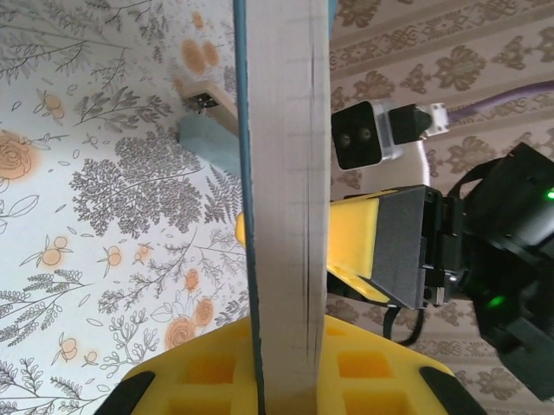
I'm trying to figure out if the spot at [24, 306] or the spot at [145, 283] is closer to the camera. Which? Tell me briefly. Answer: The spot at [24, 306] is in front.
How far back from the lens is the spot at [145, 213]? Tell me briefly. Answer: I'd say 29.6 cm.
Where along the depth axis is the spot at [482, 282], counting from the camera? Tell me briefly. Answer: About 23.6 cm.
